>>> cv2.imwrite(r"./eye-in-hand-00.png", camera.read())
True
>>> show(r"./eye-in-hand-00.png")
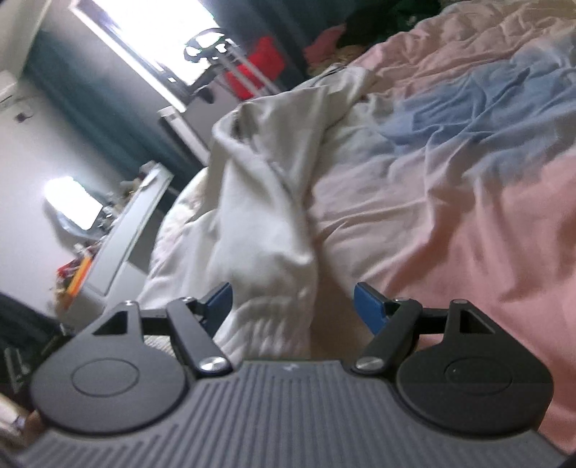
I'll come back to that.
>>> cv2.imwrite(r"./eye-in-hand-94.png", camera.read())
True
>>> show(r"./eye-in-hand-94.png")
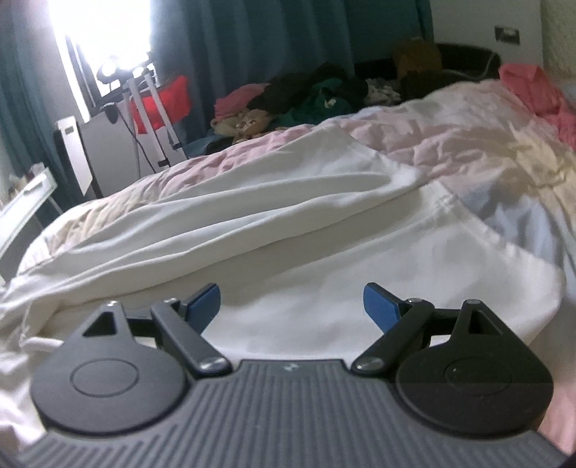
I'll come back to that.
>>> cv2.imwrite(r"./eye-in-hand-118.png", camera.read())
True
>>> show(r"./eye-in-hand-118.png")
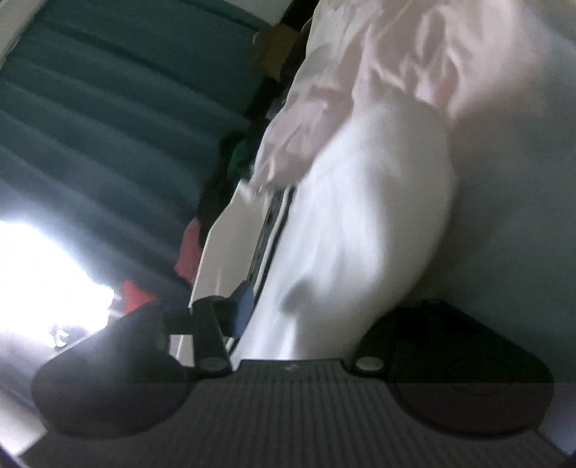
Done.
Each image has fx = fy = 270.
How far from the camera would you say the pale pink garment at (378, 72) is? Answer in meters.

Around 0.181 meters

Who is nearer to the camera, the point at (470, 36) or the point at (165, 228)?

The point at (470, 36)

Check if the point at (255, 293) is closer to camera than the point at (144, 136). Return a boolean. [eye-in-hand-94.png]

True

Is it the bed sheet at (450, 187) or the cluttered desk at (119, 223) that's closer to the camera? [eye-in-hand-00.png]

The bed sheet

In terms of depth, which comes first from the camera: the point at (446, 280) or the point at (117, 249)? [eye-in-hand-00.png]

The point at (446, 280)

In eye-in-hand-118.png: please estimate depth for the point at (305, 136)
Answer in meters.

Around 0.249 meters

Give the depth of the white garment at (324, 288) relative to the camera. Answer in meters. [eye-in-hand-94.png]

Around 0.260 meters

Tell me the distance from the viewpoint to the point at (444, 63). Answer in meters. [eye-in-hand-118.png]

Around 0.126 meters

